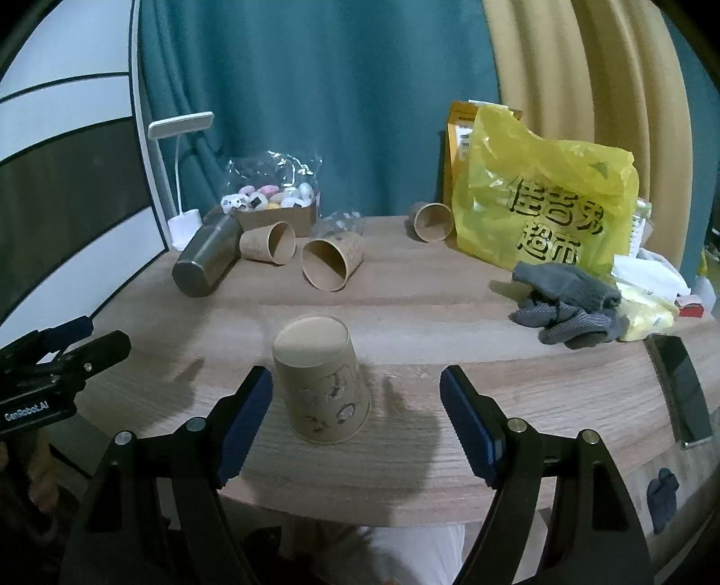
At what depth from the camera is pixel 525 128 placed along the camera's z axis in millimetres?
268

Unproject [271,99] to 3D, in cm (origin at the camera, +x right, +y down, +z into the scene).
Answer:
(-18.8, -43.0, 47.9)

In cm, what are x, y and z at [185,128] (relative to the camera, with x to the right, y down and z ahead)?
(-36.6, -35.3, 42.9)

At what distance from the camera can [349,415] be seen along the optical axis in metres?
0.189

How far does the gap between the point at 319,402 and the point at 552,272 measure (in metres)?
0.286

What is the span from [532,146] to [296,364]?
381 millimetres

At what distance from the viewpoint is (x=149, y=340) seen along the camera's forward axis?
305 mm

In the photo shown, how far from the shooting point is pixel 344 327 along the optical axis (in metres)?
0.187

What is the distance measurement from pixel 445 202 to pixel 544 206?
0.838 ft

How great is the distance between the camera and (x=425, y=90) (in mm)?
438

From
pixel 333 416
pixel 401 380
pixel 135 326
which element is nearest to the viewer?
pixel 333 416

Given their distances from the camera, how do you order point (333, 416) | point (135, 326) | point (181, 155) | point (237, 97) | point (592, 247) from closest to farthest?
point (333, 416), point (592, 247), point (135, 326), point (237, 97), point (181, 155)

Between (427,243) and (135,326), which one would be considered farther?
(427,243)

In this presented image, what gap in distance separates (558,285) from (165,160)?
89.2cm

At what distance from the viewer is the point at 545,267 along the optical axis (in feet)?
0.898

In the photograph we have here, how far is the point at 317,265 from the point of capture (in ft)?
1.284

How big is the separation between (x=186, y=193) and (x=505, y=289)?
737mm

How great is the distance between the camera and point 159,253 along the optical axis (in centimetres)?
57.0

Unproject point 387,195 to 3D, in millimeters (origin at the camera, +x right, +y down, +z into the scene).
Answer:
(70, -226, 604)

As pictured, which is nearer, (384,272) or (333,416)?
(333,416)

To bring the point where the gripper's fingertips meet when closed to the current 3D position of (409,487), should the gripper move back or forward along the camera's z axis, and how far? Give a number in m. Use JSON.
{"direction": "forward", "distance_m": 0.029}

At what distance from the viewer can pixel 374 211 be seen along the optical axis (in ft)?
2.100

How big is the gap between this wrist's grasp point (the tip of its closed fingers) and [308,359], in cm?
4.6

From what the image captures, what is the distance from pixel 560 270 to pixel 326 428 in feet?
0.989

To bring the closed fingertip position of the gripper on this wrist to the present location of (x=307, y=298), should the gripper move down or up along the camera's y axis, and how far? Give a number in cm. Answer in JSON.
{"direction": "up", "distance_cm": 3.1}

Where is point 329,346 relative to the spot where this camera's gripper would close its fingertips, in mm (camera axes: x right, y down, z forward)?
(-19, -4, 44)

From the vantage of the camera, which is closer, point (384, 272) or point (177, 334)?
point (177, 334)
